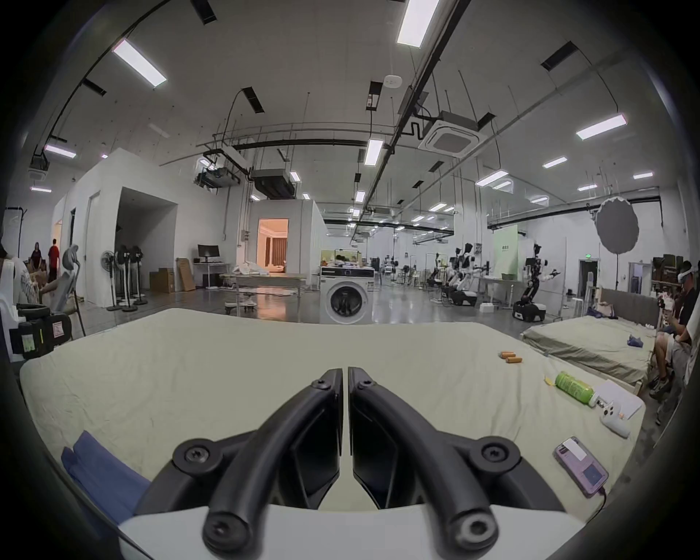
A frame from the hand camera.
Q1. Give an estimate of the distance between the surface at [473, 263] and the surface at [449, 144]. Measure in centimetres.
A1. 278.6 cm.

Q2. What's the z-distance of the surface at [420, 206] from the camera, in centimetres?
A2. 826.0 cm.

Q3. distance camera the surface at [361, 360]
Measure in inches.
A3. 26.4 in.

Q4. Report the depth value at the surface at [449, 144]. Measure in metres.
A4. 3.058 m.

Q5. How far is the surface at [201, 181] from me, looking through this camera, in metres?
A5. 4.840 m.

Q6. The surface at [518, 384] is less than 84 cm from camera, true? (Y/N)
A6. Y.

